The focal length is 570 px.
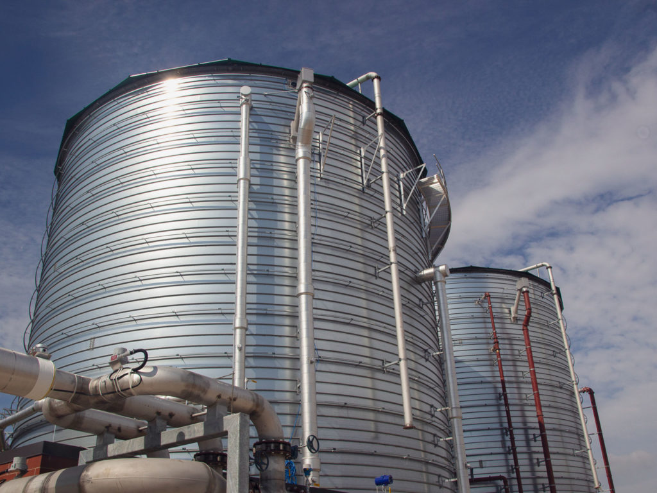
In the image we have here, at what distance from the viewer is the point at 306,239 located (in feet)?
55.8

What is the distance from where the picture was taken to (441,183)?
2395cm

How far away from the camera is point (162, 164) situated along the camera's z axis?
61.8ft

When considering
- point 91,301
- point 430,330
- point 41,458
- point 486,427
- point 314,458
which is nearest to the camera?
point 41,458

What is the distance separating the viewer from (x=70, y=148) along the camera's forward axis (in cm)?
2297

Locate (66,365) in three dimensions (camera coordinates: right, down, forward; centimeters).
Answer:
(-788, 358, 1709)

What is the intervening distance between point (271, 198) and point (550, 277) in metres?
23.2

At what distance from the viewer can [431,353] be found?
20578mm

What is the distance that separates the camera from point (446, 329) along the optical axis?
20.8m

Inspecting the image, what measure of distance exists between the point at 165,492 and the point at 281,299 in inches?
326

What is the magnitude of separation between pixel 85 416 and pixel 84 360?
18.3ft

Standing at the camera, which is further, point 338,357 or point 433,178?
point 433,178

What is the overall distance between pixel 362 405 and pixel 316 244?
5.11 metres

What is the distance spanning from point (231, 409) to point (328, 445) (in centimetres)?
567

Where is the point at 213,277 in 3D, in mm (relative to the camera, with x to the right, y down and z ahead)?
(-3395, 917, 16766)

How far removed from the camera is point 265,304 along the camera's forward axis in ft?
54.3

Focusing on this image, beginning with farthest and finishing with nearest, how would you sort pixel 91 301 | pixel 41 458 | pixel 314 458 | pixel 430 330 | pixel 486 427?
1. pixel 486 427
2. pixel 430 330
3. pixel 91 301
4. pixel 314 458
5. pixel 41 458

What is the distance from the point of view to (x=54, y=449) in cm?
1221

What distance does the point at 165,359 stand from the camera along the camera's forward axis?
15.5 meters

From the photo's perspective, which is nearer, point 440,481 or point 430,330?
point 440,481

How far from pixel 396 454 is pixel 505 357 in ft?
56.5

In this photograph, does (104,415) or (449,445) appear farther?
(449,445)

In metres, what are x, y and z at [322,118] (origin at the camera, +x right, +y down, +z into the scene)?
(-0.22, -4.71, 20.92)
